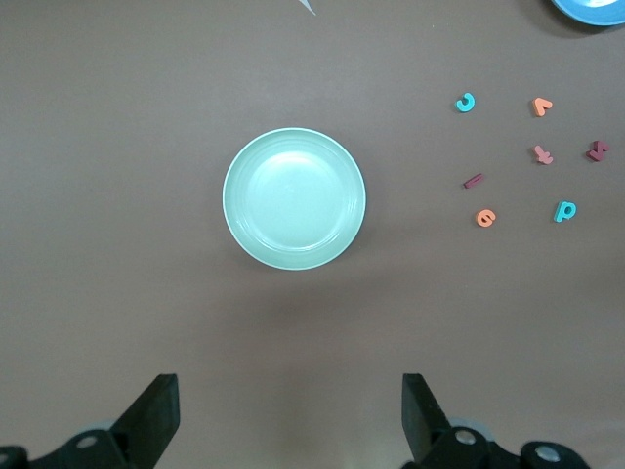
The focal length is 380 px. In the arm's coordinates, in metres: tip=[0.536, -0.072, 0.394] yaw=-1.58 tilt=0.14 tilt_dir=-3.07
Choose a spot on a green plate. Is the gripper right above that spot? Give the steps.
Green plate: at (295, 198)
Going straight down, the gripper lands at: (305, 219)
Error right in the picture ≈ -0.012 m
Error up in the picture ≈ 0.030 m
Picture right, in the arm's axes = (cos(yaw), sin(yaw)) = (cos(-1.58), sin(-1.58)) = (-0.009, -1.000)
Picture up, in the arm's axes = (-sin(yaw), cos(yaw)) = (1.000, -0.009)
Move = error right × picture right + error up × picture up = -0.012 × (-0.009, -1.000) + 0.030 × (1.000, -0.009) = (0.030, 0.012) m
New position = tip + move = (0.536, -0.072) + (0.030, 0.012) = (0.566, -0.060) m
Length of the move = √(0.030² + 0.012²) = 0.032 m
Lined up (within 0.02 m)? 0.032 ≥ 0.02, so no
